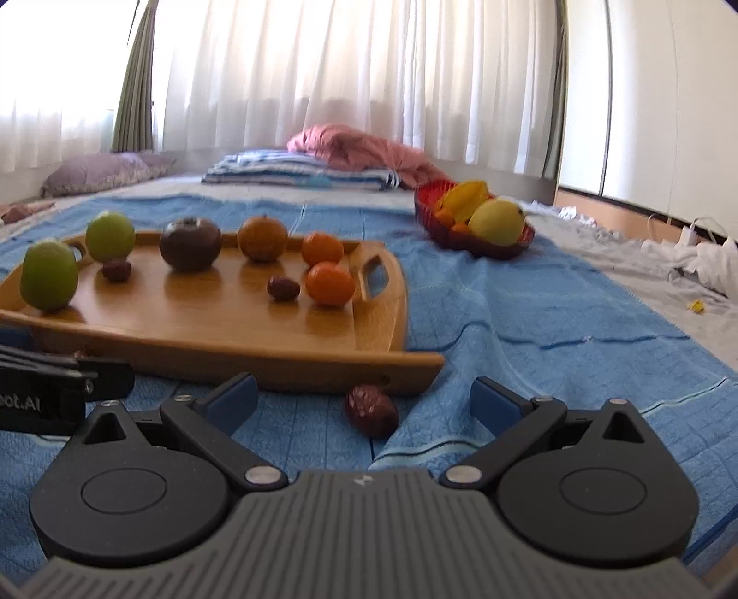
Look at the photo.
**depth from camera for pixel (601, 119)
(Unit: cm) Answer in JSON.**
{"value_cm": 108.3}

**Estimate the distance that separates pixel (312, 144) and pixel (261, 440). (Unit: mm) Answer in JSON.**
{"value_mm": 1222}

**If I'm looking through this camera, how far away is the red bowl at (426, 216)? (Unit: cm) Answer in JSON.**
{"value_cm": 52.5}

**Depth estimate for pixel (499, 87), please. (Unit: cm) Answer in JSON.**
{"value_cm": 148.3}

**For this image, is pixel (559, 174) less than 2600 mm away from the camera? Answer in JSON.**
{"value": true}

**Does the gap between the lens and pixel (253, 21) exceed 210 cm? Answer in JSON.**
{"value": false}

